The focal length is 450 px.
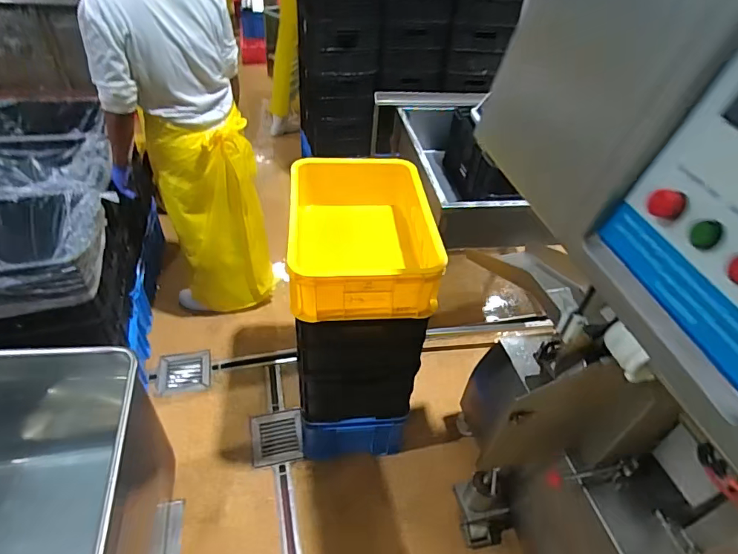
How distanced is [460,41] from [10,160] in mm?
1999

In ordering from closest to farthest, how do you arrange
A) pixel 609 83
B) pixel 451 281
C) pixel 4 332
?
pixel 609 83 < pixel 4 332 < pixel 451 281

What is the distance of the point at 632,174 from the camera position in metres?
0.52

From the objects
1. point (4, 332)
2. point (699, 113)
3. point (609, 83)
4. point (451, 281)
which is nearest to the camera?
point (699, 113)

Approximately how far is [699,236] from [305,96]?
2.37 metres

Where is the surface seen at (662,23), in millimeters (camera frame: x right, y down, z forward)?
(303, -262, 468)

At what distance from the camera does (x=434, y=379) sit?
6.522 ft

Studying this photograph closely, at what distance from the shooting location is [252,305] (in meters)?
2.02

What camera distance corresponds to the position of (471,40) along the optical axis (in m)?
2.26

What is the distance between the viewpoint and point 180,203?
5.035 ft

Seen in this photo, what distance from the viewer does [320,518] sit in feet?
4.71

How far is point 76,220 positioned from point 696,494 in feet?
5.70

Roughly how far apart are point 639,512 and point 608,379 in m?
0.32

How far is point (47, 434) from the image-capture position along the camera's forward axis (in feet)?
4.05

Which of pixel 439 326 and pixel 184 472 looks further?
pixel 439 326

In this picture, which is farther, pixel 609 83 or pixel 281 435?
pixel 281 435

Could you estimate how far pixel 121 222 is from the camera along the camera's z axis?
5.484 feet

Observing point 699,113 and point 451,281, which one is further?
point 451,281

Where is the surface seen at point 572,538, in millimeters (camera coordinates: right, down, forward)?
(508, 650, 1130)

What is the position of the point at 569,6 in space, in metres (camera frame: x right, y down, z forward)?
(0.277, -0.374, 0.626)

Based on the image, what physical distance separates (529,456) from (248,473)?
0.95 metres

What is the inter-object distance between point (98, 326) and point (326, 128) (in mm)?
1555

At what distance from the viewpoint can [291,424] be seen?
67.96 inches
